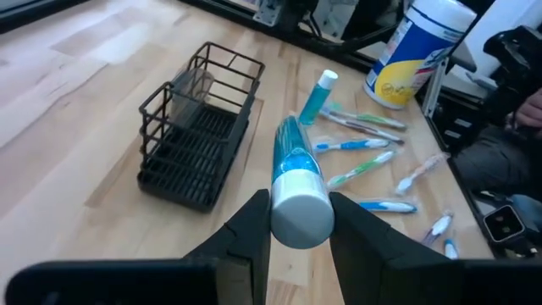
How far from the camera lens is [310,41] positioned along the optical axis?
630 mm

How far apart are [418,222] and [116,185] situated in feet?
1.23

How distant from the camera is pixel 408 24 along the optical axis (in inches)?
19.37

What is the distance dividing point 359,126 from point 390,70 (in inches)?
6.18

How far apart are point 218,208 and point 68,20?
16.78 inches

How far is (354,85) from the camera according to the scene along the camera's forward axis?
0.60 m

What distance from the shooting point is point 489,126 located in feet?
2.35

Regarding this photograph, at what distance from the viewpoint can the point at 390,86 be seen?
555mm

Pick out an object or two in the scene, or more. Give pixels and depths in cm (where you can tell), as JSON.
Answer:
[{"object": "black wire caddy", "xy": [198, 127]}, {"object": "small teal bottle", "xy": [318, 96], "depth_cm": 41.1}, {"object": "round white-lidded tub", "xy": [415, 47], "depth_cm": 50.1}]

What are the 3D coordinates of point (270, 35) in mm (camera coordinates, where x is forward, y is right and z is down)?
(651, -7, -286)

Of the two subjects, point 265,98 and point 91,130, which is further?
point 265,98

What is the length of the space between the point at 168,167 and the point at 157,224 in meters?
0.06

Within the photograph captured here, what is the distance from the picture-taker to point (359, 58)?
659mm

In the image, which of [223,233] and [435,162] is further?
[435,162]

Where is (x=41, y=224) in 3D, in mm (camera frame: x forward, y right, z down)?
(230, -196, 58)

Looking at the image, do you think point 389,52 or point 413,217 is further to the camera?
point 389,52

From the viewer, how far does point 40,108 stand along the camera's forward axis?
0.31 meters

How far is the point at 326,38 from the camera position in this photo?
0.67 m
